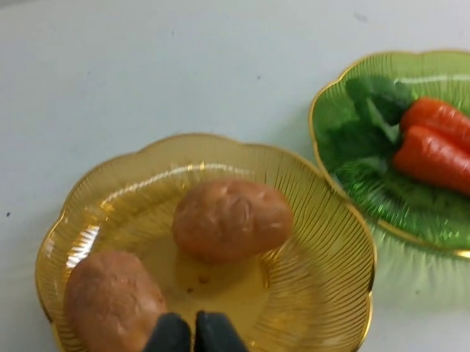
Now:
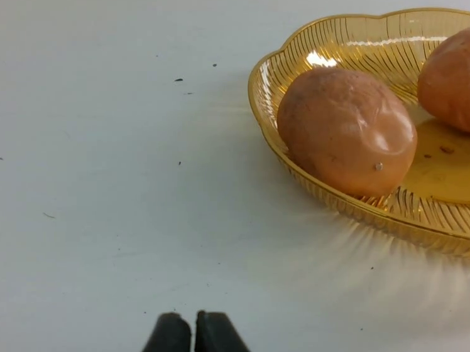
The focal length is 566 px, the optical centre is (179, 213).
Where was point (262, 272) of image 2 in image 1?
out of view
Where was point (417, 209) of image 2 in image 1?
hidden
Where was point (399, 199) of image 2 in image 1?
hidden
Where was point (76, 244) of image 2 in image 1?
out of view
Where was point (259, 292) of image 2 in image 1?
out of view
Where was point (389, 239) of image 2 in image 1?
out of view
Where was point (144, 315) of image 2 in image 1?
out of view
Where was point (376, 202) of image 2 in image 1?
out of view
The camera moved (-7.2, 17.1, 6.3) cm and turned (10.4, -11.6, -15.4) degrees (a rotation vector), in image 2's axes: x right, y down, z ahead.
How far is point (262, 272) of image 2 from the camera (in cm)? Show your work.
In image 1: out of view, so can't triangulate
Depth by eye ≈ 28.7 cm
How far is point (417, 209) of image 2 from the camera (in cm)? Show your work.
In image 1: hidden, so can't triangulate
Depth by eye ≈ 31.3 cm
